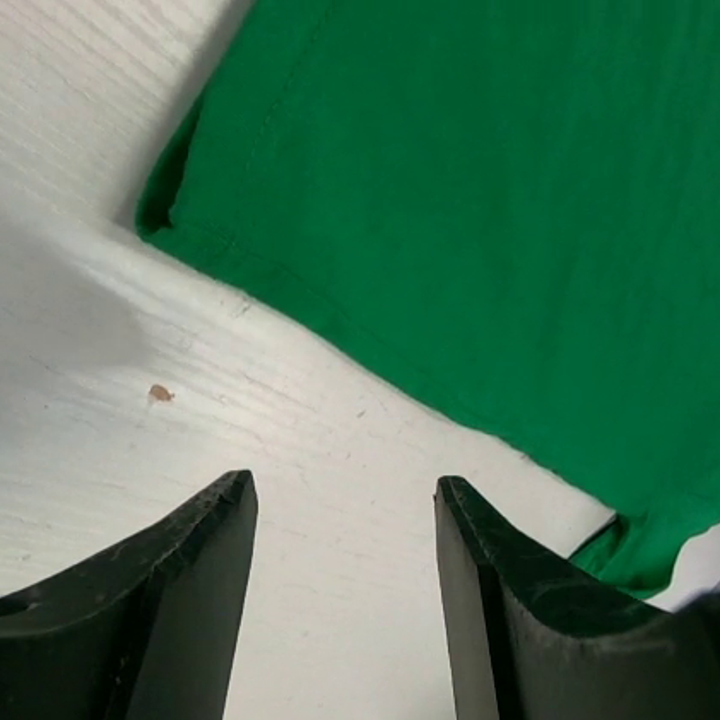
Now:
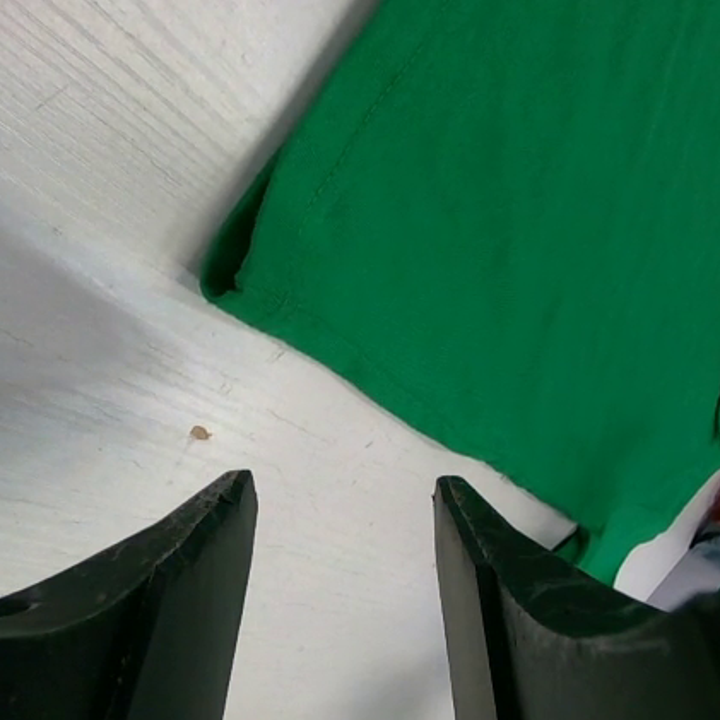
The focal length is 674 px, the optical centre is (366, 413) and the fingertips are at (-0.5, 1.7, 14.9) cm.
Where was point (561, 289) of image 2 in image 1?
[575, 246]
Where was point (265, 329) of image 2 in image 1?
[217, 275]
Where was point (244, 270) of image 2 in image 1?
[179, 204]
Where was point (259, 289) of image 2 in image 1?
[198, 227]
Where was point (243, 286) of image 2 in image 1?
[178, 222]
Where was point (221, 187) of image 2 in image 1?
[153, 115]
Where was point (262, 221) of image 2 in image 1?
[196, 149]
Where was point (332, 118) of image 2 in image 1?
[273, 33]
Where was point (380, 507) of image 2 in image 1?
[382, 484]
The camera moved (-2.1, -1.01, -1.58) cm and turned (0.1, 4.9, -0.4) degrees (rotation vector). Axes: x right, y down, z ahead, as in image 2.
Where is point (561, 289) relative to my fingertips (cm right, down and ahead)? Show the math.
In image 1: (575, 246)
Lens distortion: small
Corrected for the turn = (575, 246) rotated by (-0.1, -4.9, 0.4) degrees = (514, 252)
Disparity in x = 514 - 561 = -47 px
Pixels from centre = 514 - 366 = 148 px
Depth = (focal length * move right - pixels from centre * move ahead) / disparity = (674 * (-2.1) - 148 * (-1.58)) / (-47) = (-1415.4 - (-233.84)) / (-47) = -1181.56 / (-47) = 25.1 cm
Right of the camera = (x - centre x) * depth / focal length = (561 - 366) * 25.1 / 674 = 7.3 cm
Down from the camera = (y - centre y) * depth / focal length = (289 - 413) * 25.1 / 674 = -4.6 cm
Offset = (right, down, depth) - fingertips = (7.3, -4.6, 25.1) - (-0.5, 1.7, 14.9) = (7.8, -6.3, 10.2) cm
Between the fingers? no
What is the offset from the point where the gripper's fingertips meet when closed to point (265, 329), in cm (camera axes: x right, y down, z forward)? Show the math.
In image 1: (217, 275)
Lens distortion: small
Corrected for the turn = (217, 275) rotated by (-0.1, -4.9, 0.4) degrees = (156, 272)
Disparity in x = 156 - 265 = -109 px
Pixels from centre = 156 - 366 = -210 px
Depth = (focal length * move right - pixels from centre * move ahead) / disparity = (674 * (-2.1) - (-210) * (-1.58)) / (-109) = (-1415.4 - 331.8) / (-109) = -1747.2 / (-109) = 16.0 cm
Right of the camera = (x - centre x) * depth / focal length = (265 - 366) * 16.0 / 674 = -2.4 cm
Down from the camera = (y - centre y) * depth / focal length = (329 - 413) * 16.0 / 674 = -2.0 cm
Offset = (right, down, depth) - fingertips = (-2.4, -2.0, 16.0) - (-0.5, 1.7, 14.9) = (-1.9, -3.7, 1.1) cm
Between the fingers? no
